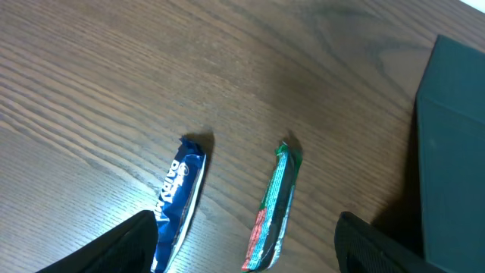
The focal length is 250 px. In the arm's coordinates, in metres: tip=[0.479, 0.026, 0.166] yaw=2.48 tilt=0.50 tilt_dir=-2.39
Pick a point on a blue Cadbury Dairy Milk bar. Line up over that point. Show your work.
Blue Cadbury Dairy Milk bar: pixel (179, 192)
Spot straight below the gripper: (229, 174)
Error right in the image ≈ -0.050 m
Error up in the image ≈ -0.016 m
Image right, in the arm's axes = (cos(yaw), sin(yaw)) = (cos(2.48), sin(2.48)) = (-0.789, 0.614)
Image up, in the arm's axes = (-sin(yaw), cos(yaw)) = (-0.614, -0.789)
Move = error right × image right + error up × image up = -0.050 × (-0.789, 0.614) + (-0.016) × (-0.614, -0.789) = (0.049, -0.018) m
Goal = tip + move = (0.479, 0.026) + (0.049, -0.018) = (0.528, 0.008) m
Length of the move = √(0.049² + (-0.018)²) = 0.052 m
Lined up before moving (within 0.02 m)? 0.052 ≥ 0.02, so no
